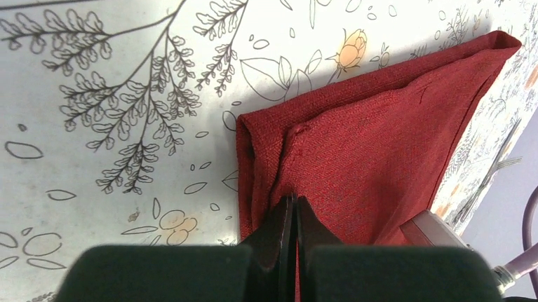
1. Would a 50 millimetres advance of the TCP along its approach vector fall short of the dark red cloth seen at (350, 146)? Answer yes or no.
no
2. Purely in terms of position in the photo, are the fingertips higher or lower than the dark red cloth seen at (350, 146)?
In the photo, the fingertips appear lower than the dark red cloth seen at (350, 146).
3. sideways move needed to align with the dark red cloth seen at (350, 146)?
Roughly 29 millimetres to the right.
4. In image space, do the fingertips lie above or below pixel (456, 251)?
The fingertips appear above pixel (456, 251) in the picture.
